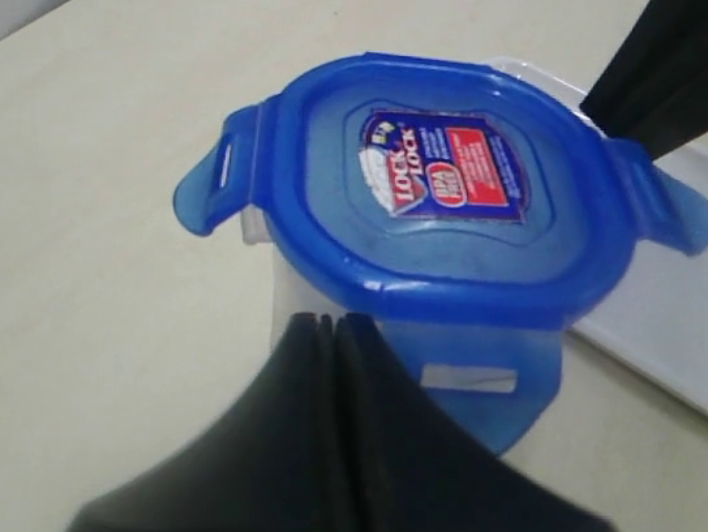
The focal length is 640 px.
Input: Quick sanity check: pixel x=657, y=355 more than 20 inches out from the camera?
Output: no
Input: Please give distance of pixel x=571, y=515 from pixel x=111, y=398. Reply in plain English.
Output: 10.3 inches or so.
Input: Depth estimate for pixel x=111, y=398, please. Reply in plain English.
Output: Around 11.4 inches.
